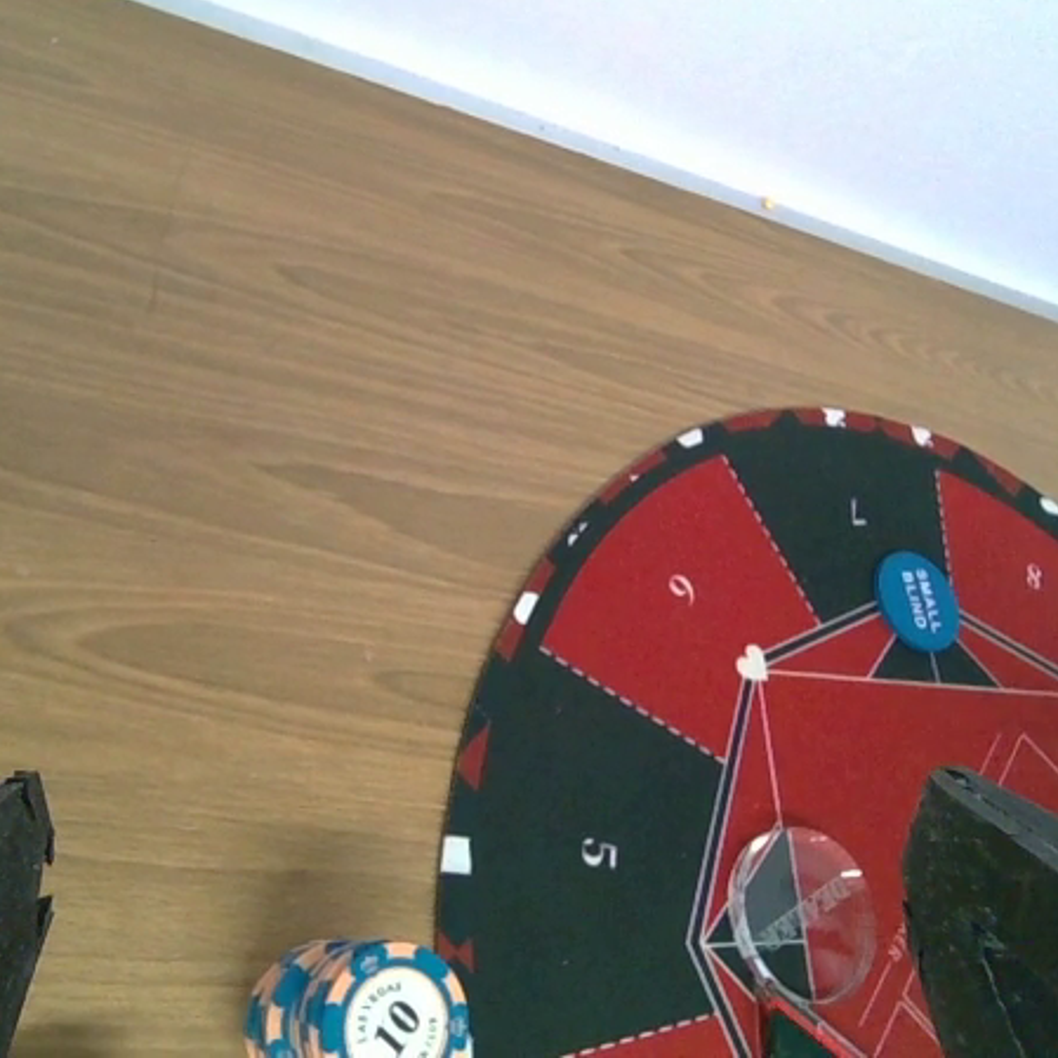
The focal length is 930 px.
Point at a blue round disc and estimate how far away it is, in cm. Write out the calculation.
Position in the image: (917, 597)
Edge pixels: (894, 553), (941, 648)
Size in pixels = √((941 - 894)² + (648 - 553)²) = 106 px
Real size ≈ 4.8 cm
Distance from the camera = focal length × real size / size in pixels = 930 × 4.8 / 106 = 42.1 cm
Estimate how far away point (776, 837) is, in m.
0.353
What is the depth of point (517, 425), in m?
0.393
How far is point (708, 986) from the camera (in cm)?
32.2
